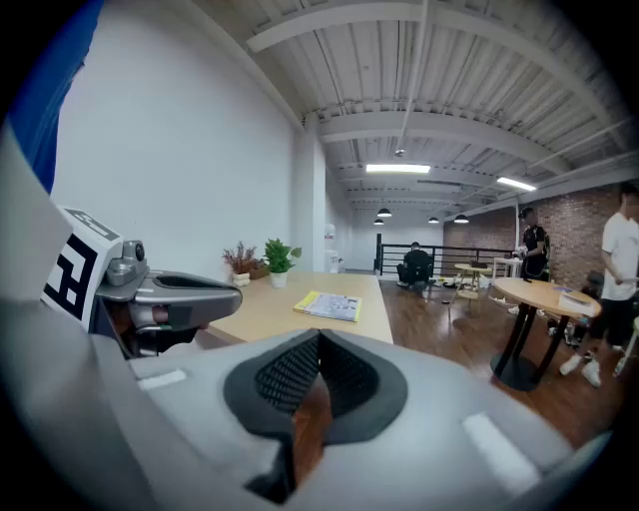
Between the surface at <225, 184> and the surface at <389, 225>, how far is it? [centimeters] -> About 529.3 centimeters
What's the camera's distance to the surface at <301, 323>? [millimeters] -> About 501 millimeters
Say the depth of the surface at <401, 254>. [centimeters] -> About 382.9 centimeters
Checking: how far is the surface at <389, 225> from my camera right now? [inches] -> About 200.5 inches
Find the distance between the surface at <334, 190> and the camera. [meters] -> About 3.802 meters
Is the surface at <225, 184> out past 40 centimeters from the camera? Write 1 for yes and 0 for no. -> 1
